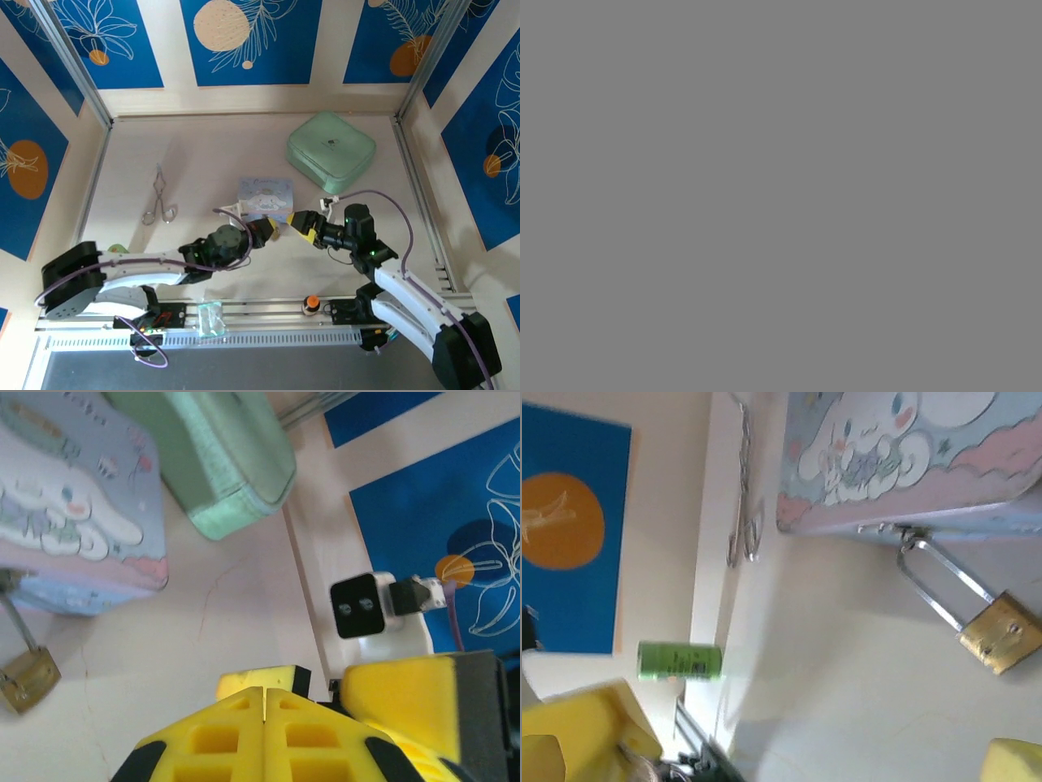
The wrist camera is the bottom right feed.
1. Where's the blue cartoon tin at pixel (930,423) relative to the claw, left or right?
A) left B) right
B) right
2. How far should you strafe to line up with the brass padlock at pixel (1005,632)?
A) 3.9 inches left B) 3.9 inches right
B) 3.9 inches right
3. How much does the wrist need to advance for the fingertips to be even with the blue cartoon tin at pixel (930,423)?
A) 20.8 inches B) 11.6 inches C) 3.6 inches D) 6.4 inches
C) 3.6 inches
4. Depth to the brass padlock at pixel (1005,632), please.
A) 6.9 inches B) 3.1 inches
A) 6.9 inches
